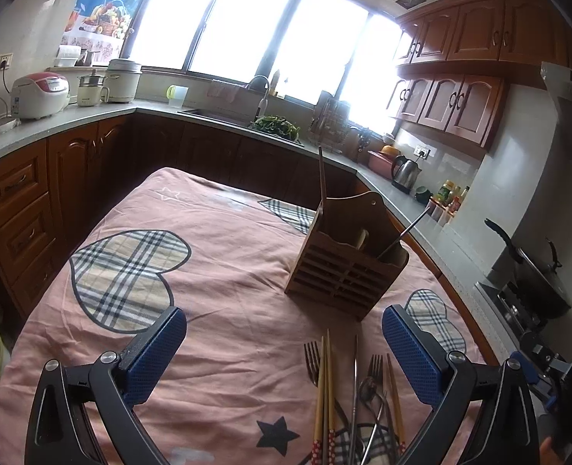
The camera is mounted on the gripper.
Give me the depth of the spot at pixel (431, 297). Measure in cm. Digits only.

49.1

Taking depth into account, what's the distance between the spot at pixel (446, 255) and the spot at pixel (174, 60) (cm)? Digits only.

236.8

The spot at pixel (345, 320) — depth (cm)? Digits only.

35.4

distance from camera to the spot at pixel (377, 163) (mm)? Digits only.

1689

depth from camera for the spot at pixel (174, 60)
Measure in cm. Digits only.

153.2

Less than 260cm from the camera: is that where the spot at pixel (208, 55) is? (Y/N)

Y.

